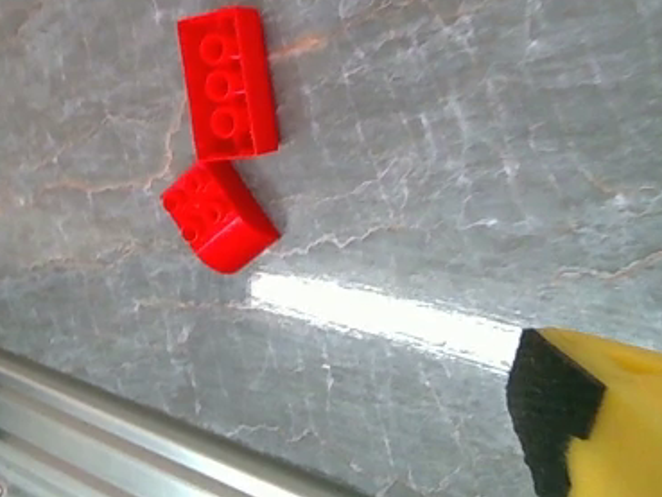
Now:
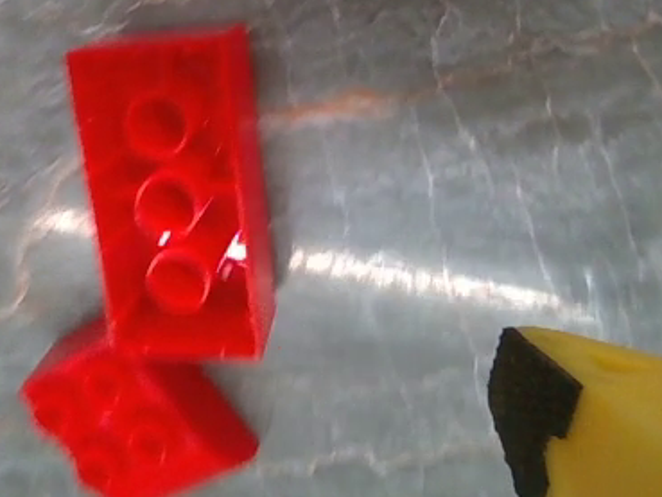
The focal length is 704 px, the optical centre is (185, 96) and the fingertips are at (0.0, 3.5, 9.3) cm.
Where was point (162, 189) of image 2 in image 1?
[215, 79]
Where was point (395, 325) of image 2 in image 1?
[339, 158]
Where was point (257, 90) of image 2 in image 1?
[267, 41]
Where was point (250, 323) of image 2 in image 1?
[251, 138]
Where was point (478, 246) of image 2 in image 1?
[371, 108]
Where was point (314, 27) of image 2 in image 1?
[290, 8]
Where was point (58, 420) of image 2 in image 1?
[173, 206]
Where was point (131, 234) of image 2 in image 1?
[203, 102]
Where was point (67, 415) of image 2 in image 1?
[178, 203]
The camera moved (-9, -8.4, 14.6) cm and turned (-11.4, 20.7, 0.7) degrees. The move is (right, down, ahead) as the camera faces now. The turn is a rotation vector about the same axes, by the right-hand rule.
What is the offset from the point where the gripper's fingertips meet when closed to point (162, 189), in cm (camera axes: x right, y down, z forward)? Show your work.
In image 1: (215, 79)
Lens distortion: small
With the camera's turn undone = (215, 79) rotated by (11.4, -20.7, -0.7) degrees = (-52, -69)
Parallax in y = -69 − 189 = -258 px
Pixels from centre = -69 − 96 = -165 px
Depth = (focal length × move down − pixels from centre × move ahead) / parallax = (704 × (-8.4) − (-165) × 14.6) / (-258) = (-5913.6 − (-2409)) / (-258) = -3504.6 / (-258) = 13.6 cm
Right of the camera = (x − centre x) × depth / focal length = (162 − 185) × 13.6 / 704 = -0.4 cm
Down from the camera = (y − centre y) × depth / focal length = (189 − 96) × 13.6 / 704 = 1.8 cm
Offset = (right, down, depth) − fingertips = (-0.4, 1.8, 13.6) − (0.0, 3.5, 9.3) = (-0.4, -1.7, 4.3) cm
If I closed now, would that point be between the fingertips? no
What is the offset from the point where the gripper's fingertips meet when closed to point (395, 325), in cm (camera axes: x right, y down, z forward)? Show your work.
In image 1: (339, 158)
Lens distortion: small
With the camera's turn undone = (339, 158) rotated by (11.4, -20.7, -0.7) degrees = (81, 16)
Parallax in x = 81 − 395 = -314 px
Pixels from centre = 81 − 185 = -104 px
Depth = (focal length × move right − pixels from centre × move ahead) / parallax = (704 × (-9) − (-104) × 14.6) / (-314) = (-6336 − (-1518.4)) / (-314) = -4817.6 / (-314) = 15.3 cm
Right of the camera = (x − centre x) × depth / focal length = (395 − 185) × 15.3 / 704 = 4.6 cm
Down from the camera = (y − centre y) × depth / focal length = (325 − 96) × 15.3 / 704 = 5.0 cm
Offset = (right, down, depth) − fingertips = (4.6, 5.0, 15.3) − (0.0, 3.5, 9.3) = (4.6, 1.5, 6.0) cm
If I closed now, would that point be between the fingertips? no
